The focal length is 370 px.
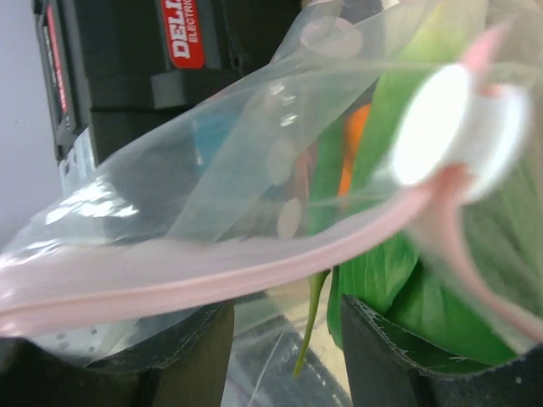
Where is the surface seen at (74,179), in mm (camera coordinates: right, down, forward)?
(-158, -19, 301)

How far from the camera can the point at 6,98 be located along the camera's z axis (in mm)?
512

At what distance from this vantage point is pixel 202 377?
0.090m

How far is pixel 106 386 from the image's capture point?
0.046 metres

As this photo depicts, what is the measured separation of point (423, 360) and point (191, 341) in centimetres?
5.2

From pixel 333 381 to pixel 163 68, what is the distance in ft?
1.123

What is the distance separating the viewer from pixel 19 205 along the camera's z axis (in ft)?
1.975

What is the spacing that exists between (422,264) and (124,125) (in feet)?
0.661

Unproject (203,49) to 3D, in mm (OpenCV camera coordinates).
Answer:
(-49, -112, 271)

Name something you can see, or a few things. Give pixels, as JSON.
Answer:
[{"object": "white slider", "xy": [450, 136]}]

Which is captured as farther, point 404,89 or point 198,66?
point 198,66

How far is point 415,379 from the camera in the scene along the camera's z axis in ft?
0.190

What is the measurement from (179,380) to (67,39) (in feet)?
0.875

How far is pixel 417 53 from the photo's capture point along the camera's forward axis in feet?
0.537

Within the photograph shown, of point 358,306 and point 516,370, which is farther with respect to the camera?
point 358,306

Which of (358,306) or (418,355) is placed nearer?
(418,355)

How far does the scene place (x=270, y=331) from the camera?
0.469m

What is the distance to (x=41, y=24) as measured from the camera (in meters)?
0.342
